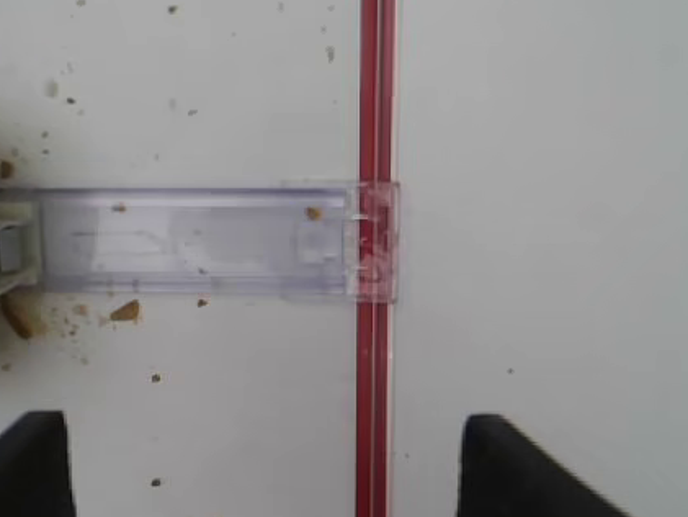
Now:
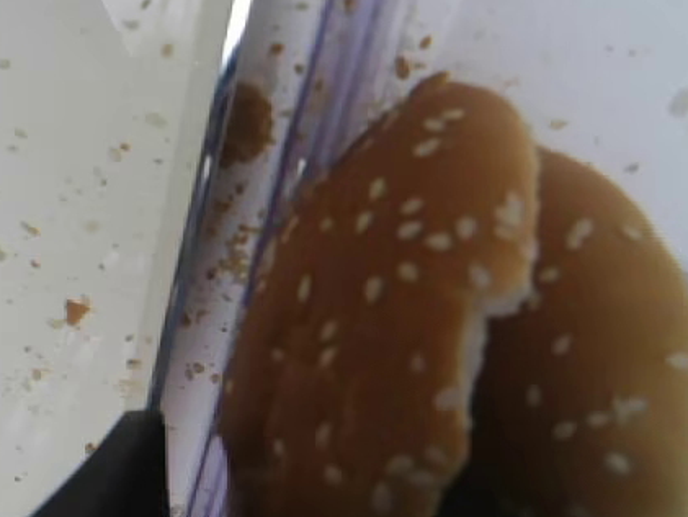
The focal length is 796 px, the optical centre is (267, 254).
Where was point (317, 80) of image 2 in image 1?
out of view
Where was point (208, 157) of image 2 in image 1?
out of view
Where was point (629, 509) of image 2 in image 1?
out of view
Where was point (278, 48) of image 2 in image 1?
out of view
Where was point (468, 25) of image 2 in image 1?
out of view
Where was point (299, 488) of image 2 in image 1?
moved
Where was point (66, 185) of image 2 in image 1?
out of view
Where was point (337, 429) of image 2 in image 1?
moved
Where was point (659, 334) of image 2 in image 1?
out of view
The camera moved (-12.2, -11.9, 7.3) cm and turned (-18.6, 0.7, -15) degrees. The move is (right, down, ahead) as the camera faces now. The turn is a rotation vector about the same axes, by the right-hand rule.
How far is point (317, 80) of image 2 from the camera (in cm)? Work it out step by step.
In image 1: out of view, so can't triangulate
Depth: about 15.6 cm
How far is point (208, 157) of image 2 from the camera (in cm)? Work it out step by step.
In image 1: out of view, so can't triangulate
Depth: about 16.4 cm
